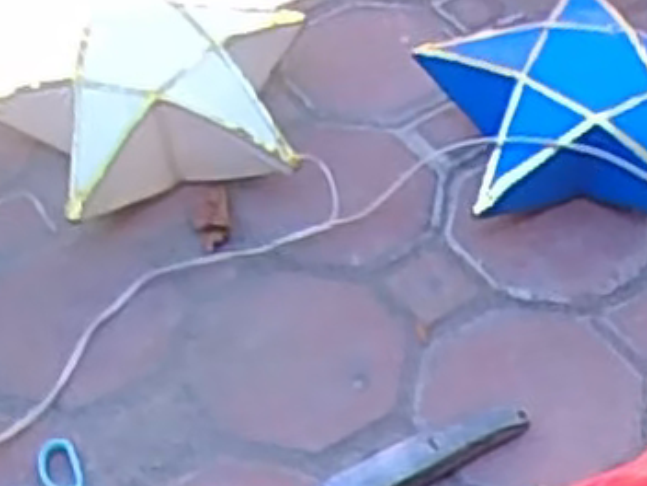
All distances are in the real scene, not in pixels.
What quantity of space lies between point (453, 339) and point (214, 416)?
6.84 inches

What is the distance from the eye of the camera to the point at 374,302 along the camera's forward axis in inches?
34.95

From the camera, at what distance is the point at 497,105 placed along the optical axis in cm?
95.9

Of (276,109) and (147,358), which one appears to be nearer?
(147,358)

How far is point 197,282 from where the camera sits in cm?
92.0

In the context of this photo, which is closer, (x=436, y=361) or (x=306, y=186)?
(x=436, y=361)

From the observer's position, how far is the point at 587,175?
2.995ft

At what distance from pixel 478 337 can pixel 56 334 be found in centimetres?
29.6

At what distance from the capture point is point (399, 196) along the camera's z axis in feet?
3.111

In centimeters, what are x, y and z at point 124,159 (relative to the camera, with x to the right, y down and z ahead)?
(-14.4, -6.1, 92.5)

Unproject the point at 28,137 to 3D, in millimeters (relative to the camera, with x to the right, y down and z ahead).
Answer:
(-232, -83, 1007)

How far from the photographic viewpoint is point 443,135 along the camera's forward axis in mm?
1028

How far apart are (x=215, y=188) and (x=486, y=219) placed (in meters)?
0.206

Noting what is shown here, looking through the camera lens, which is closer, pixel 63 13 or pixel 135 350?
pixel 135 350

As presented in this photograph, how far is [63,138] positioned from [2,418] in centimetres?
25.3

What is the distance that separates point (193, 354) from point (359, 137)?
0.793 ft

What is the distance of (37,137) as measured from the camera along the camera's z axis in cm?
100.2

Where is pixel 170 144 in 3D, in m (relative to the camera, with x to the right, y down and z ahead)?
(-0.113, -0.072, 0.936)

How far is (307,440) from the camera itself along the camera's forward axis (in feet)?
2.688

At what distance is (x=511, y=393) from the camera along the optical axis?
858mm

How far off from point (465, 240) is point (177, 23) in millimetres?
289
